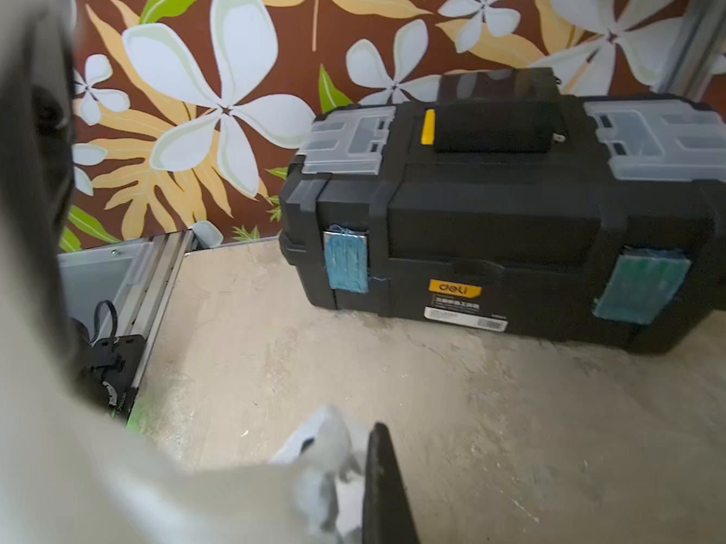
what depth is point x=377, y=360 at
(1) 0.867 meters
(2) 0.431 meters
(2)

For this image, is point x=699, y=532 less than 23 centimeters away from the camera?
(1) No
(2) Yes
(1)

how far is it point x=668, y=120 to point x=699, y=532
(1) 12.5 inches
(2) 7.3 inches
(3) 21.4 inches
(1)

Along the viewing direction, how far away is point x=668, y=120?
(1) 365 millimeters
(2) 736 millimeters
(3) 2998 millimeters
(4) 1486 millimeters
(1)

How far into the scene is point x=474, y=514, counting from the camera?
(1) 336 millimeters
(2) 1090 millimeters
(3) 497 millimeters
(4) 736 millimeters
(1)

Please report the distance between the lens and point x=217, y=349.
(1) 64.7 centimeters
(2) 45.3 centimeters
(2)

